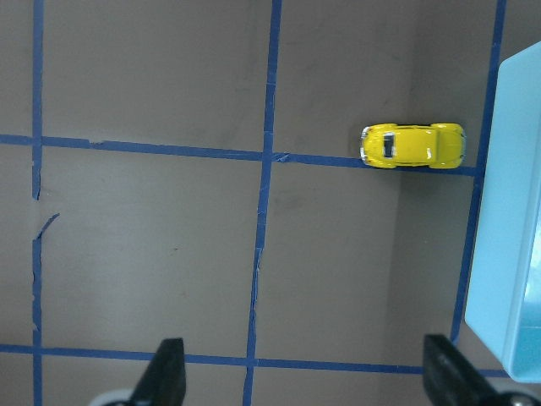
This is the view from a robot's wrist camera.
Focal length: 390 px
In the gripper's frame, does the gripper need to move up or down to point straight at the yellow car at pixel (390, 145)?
Move the gripper up.
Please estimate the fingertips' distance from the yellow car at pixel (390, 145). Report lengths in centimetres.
Something like 28.5 centimetres.
